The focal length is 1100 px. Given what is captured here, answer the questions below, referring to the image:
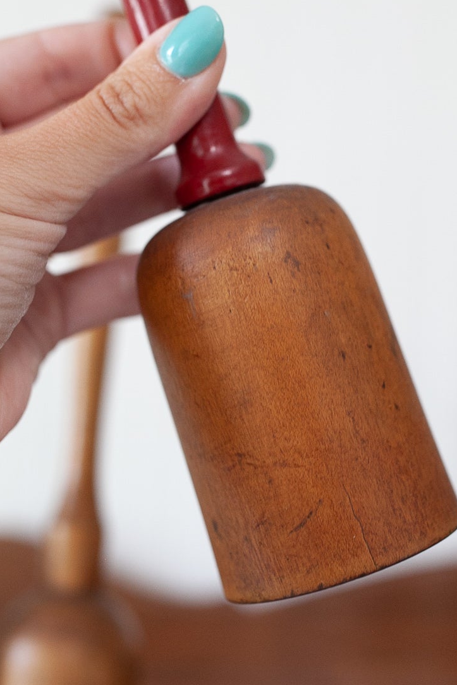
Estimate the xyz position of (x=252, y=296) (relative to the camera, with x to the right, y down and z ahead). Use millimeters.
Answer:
(8, -15, 350)

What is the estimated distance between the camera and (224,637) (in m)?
0.85

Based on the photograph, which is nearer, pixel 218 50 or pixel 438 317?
pixel 218 50

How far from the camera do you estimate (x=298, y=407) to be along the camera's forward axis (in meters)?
0.35

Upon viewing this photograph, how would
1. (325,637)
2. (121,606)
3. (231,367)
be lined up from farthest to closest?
1. (325,637)
2. (121,606)
3. (231,367)

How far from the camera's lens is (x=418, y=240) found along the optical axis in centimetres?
96

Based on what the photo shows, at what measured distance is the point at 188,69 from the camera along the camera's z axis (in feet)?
1.18

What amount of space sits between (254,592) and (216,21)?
0.19 m

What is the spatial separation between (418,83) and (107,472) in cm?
44

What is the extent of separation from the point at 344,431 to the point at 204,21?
140 mm

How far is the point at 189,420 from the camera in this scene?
374mm

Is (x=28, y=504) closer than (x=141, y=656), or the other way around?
(x=141, y=656)

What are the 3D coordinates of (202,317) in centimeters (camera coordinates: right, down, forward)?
(-1, -1, 36)

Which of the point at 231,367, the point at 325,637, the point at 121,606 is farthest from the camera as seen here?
the point at 325,637

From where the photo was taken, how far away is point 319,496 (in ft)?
1.13

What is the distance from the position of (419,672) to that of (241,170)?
0.56 meters

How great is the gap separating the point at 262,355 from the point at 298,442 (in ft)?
0.10

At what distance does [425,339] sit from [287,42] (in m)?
0.29

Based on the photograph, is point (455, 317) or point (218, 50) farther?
point (455, 317)

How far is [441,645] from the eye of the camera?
2.75 feet

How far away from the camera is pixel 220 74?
1.23ft

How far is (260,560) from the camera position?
13.9 inches

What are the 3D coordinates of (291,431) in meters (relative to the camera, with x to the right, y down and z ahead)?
(0.02, 0.03, 0.35)
